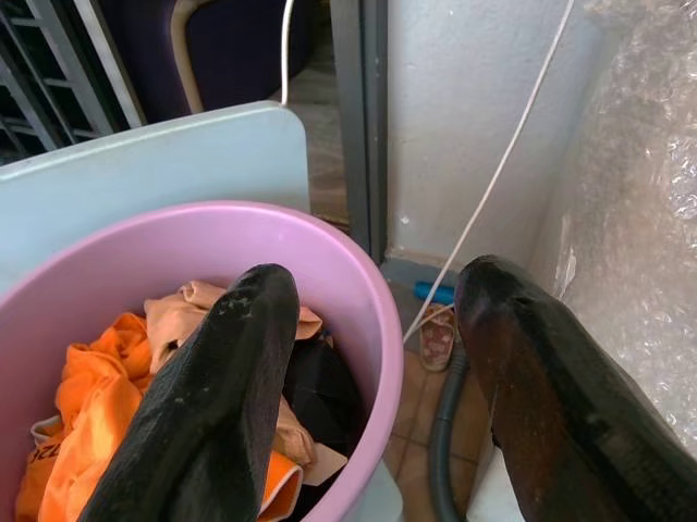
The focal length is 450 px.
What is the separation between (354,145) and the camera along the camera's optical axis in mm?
853

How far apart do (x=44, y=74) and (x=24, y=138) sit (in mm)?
220

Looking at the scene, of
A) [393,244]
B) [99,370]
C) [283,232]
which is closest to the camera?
[99,370]

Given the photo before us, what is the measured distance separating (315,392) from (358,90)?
1.912ft

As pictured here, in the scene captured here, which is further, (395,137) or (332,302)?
(395,137)

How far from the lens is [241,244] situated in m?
0.43

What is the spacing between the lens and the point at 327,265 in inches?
15.39

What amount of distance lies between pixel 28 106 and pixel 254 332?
4.281 ft

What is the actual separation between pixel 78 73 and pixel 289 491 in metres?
1.13

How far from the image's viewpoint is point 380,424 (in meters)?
0.26

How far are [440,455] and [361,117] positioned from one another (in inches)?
25.12

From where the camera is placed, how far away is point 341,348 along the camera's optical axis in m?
0.44

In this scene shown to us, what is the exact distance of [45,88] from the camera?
1.06 metres

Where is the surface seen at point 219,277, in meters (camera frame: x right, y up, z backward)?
(-0.134, -0.020, -0.454)

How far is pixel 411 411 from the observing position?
34.45 inches

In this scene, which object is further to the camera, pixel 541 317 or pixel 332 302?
pixel 332 302

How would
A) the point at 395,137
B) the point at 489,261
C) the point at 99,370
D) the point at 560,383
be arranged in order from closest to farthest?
the point at 560,383, the point at 489,261, the point at 99,370, the point at 395,137

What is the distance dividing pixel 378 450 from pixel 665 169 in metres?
0.20

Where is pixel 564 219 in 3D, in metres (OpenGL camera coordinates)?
(0.142, 0.026, -0.290)

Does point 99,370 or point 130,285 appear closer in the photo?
point 99,370

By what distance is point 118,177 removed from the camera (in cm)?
41.6

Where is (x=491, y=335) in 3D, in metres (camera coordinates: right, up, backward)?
(0.027, -0.015, -0.085)

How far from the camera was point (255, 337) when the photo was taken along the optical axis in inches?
2.72
